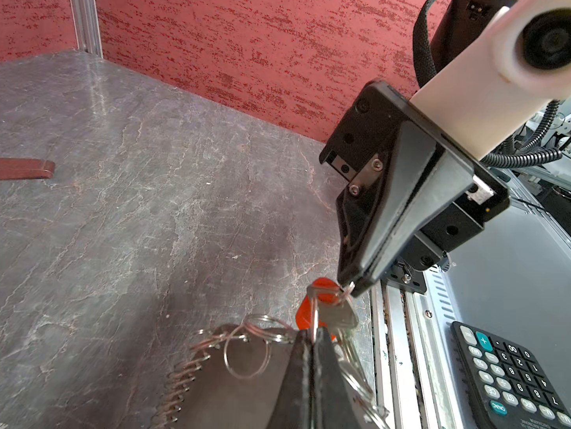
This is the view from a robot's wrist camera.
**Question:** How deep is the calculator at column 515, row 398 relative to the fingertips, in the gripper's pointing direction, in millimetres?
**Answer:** around 97 millimetres

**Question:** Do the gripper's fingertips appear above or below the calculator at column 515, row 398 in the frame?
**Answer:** above

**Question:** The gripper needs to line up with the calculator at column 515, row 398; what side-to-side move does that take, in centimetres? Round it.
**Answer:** right 22 centimetres

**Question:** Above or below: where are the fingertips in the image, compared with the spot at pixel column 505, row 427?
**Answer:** above

